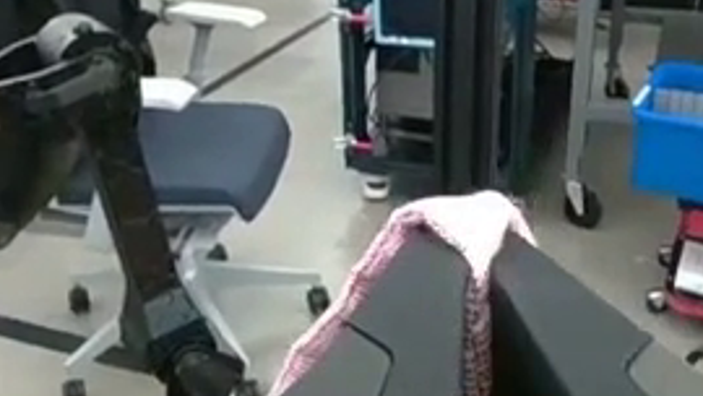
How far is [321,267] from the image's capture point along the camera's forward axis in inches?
94.00

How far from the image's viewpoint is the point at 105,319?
7.322 ft

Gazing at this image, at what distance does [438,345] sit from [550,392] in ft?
0.03

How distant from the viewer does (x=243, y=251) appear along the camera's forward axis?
247.6 centimetres

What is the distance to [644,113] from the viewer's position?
1956 mm

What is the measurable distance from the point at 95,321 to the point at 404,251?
225.8 cm

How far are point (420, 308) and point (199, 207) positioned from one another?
1717 mm

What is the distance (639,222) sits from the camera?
2.61 metres

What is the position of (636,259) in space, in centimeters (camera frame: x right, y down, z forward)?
(82.7, 17.5, 243.2)

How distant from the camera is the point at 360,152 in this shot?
107.24 inches

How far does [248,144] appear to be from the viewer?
1.94m

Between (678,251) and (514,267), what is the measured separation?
232.5 cm

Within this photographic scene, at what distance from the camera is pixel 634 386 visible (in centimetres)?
6.6

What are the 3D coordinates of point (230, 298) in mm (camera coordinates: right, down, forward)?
(-312, 256, 2245)

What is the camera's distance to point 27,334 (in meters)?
2.20

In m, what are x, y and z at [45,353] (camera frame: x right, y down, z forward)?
(-0.742, 0.372, 2.127)
